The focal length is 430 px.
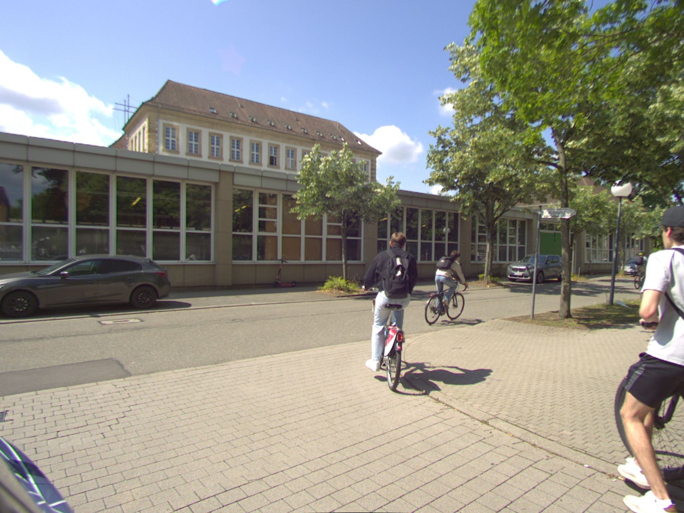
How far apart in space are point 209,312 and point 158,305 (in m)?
1.44

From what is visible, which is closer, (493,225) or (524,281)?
(493,225)

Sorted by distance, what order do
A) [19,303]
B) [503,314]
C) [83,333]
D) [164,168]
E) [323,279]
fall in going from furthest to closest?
[323,279] > [164,168] > [503,314] > [19,303] > [83,333]

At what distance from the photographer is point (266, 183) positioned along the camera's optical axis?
1801cm

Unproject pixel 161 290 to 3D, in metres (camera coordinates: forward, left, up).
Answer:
(12.28, 5.07, -0.92)

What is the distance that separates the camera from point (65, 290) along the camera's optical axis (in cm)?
1101

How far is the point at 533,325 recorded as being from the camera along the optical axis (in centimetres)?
1025

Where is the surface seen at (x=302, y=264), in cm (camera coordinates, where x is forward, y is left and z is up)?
(1965, 180, -37)

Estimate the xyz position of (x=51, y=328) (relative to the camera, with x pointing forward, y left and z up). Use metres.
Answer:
(10.41, 6.86, -1.66)

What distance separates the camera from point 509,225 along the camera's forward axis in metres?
29.5

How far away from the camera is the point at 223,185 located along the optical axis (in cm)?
1702

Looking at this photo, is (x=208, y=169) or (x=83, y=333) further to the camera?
(x=208, y=169)

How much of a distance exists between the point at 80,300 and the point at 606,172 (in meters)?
13.5

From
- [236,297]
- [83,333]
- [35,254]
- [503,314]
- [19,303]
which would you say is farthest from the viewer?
[236,297]

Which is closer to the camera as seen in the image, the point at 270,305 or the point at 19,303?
the point at 19,303

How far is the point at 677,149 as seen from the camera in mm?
12802

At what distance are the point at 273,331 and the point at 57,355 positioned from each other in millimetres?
4008

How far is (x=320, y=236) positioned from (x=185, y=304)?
24.6 ft

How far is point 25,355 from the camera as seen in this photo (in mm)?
7310

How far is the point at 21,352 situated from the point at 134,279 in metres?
4.41

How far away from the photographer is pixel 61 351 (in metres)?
7.74

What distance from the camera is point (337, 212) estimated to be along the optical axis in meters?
17.1

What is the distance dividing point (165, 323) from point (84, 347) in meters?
3.42
